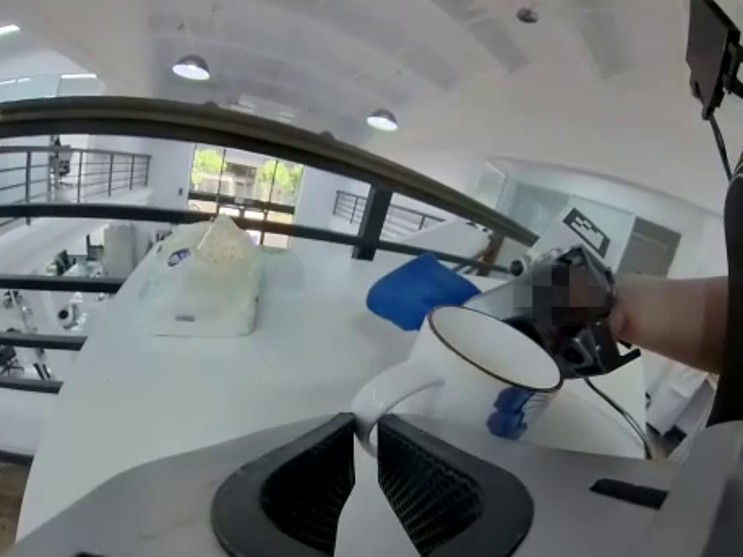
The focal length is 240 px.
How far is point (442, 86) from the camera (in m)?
3.687
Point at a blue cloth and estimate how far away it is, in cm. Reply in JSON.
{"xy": [417, 286], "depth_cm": 20.1}
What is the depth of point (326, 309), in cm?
31.3
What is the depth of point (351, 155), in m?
0.552
